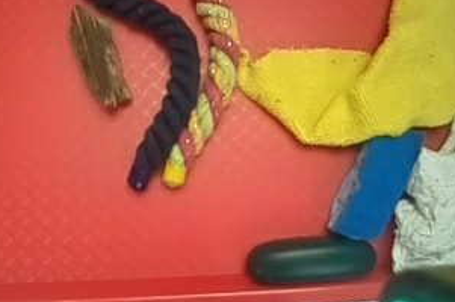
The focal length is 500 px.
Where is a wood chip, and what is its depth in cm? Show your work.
Pixel: (102, 56)
Edges: (81, 5), (115, 108)
Span in the image = √((115 − 81)² + (108 − 5)²) = 108 px
True span ≈ 6.6 cm
Depth = focal length × true span / span in the image = 500 × 6.6 / 108 = 30.6 cm
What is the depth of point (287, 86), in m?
0.287
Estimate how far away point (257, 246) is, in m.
0.280
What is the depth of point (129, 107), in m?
0.291
